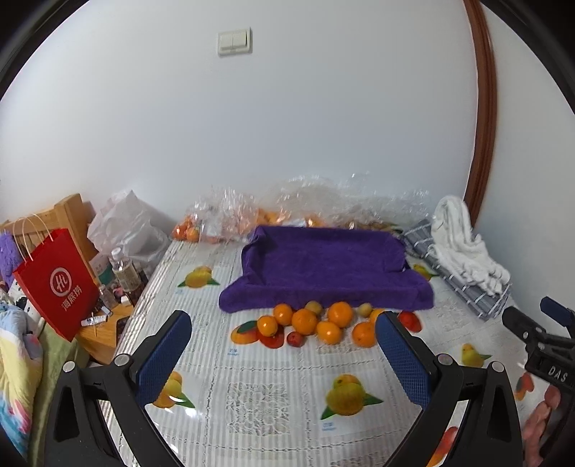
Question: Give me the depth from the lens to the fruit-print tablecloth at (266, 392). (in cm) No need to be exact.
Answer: Close to 24 centimetres.

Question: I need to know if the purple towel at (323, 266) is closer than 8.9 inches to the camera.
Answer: No

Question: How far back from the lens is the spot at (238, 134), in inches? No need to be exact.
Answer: Close to 20 inches.

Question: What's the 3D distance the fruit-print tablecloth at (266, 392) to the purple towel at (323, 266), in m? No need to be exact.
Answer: Best guess: 0.28 metres.

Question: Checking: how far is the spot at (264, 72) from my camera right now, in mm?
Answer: It's roughly 423 millimetres from the lens.

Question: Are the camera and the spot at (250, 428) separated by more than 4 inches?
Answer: Yes

